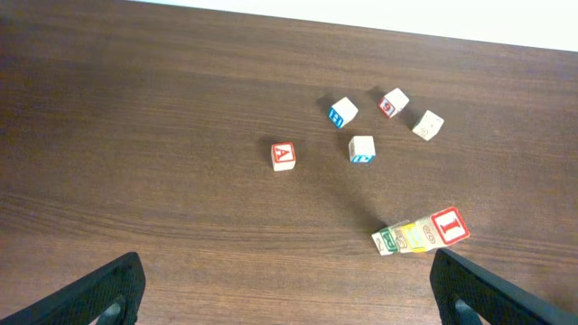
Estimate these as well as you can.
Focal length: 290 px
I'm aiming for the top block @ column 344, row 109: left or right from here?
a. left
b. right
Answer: b.
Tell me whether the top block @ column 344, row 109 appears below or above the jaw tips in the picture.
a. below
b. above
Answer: b.
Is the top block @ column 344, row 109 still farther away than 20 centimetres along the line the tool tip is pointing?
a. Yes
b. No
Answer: a.
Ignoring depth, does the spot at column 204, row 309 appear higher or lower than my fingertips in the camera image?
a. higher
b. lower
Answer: b.
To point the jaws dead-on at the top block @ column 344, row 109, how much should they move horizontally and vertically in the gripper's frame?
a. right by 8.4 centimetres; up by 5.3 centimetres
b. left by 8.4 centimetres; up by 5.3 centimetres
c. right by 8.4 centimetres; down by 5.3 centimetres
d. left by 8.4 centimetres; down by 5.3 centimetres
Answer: c.
